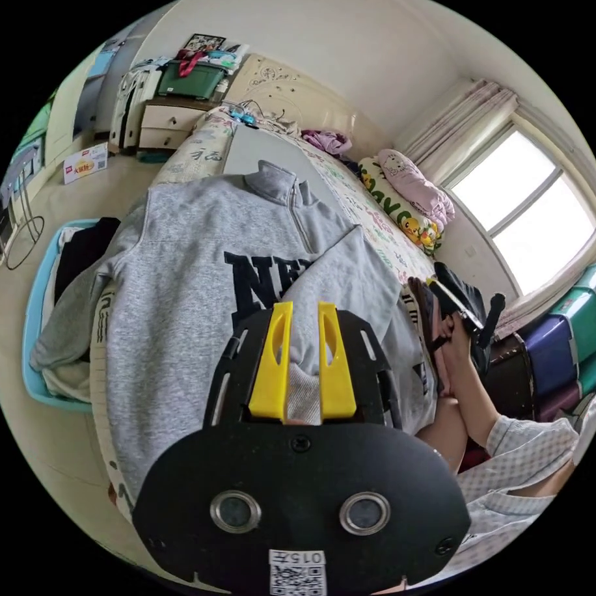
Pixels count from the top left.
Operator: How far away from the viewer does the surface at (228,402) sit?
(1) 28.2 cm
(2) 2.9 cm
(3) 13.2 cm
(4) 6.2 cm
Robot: (4)
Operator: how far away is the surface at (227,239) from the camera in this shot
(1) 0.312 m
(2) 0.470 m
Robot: (1)
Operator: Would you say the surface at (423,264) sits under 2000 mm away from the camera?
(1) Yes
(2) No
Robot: (1)
